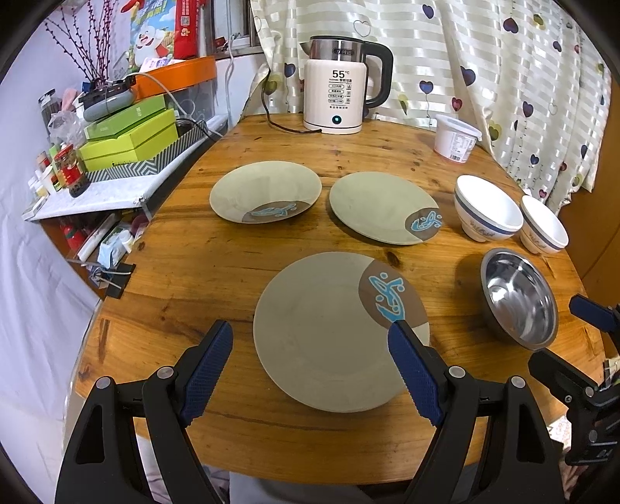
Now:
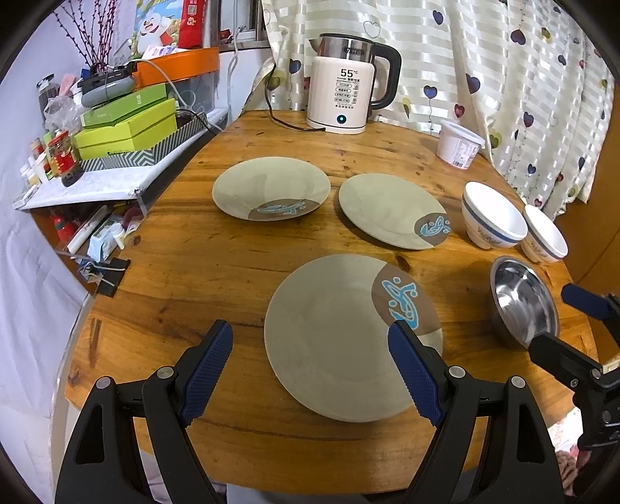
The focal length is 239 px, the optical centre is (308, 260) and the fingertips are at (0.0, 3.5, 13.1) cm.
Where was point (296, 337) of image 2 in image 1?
[283, 332]
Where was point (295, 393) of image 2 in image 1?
[282, 385]
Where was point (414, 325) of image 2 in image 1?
[401, 319]
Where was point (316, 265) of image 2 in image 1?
[304, 264]
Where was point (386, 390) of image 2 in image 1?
[371, 382]
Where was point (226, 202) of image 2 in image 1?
[222, 207]
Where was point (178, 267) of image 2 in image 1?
[179, 270]
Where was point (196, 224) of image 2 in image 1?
[196, 229]
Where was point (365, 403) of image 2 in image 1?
[349, 394]
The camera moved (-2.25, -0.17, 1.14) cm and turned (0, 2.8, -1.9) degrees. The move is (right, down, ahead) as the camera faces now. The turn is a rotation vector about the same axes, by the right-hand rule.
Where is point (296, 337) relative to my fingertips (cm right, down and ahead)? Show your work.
Match in image 1: (283, 332)
Lens distortion: small
Without the rotation = (283, 332) rotated by (0, -2.8, 1.9) degrees = (269, 331)
Parallax in x = 269 - 296 = -27 px
Pixels from centre = 269 - 308 = -39 px
Depth = (focal length × move right - pixels from centre × move ahead) / parallax = (239 × (-2.25) - (-39) × 1.14) / (-27) = (-537.75 - (-44.46)) / (-27) = -493.29 / (-27) = 18.3 cm
Right of the camera ≈ -0.9 cm
Down from the camera ≈ 6.2 cm
Offset = (right, down, depth) - fingertips = (-0.9, 6.2, 18.3) - (0.0, 3.5, 13.1) = (-0.9, 2.7, 5.2) cm
Between the fingers? no
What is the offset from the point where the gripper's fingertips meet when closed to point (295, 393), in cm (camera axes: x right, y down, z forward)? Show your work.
Match in image 1: (282, 385)
Lens distortion: too large to triangulate
Estimated depth ≈ 14.5 cm
Right of the camera ≈ -0.8 cm
Down from the camera ≈ 9.1 cm
Offset = (right, down, depth) - fingertips = (-0.8, 9.1, 14.5) - (0.0, 3.5, 13.1) = (-0.8, 5.6, 1.4) cm
Between the fingers? no
